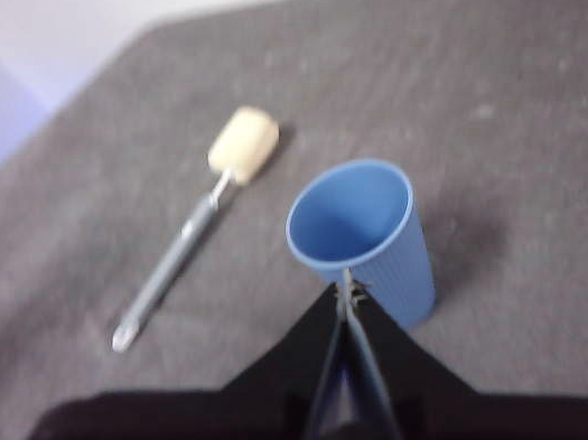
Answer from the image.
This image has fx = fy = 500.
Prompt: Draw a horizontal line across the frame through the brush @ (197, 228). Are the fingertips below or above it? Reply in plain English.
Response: In the frame, the fingertips are below the brush @ (197, 228).

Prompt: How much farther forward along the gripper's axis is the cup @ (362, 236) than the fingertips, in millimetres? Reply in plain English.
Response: The gripper's remaining advance to be level with the cup @ (362, 236) is 224 millimetres.

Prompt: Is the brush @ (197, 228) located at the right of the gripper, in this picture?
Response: No.

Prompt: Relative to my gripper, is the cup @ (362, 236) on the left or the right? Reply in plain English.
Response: Relative to the gripper, the cup @ (362, 236) is on the right.

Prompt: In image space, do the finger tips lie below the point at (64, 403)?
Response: No.

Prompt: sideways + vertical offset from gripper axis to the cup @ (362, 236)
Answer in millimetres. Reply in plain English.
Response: The alignment correction needed for the cup @ (362, 236) in the gripper frame is 13 millimetres to the right and 90 millimetres down.

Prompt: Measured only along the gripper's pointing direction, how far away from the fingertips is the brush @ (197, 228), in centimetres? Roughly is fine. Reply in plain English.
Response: Along the gripper's pointing direction, the brush @ (197, 228) lies ahead of the fingertips by 35 centimetres.

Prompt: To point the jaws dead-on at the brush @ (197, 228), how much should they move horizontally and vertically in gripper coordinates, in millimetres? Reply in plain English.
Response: Aligning the claw with the brush @ (197, 228) in the gripper's own frame takes 149 millimetres to the left and 142 millimetres down.

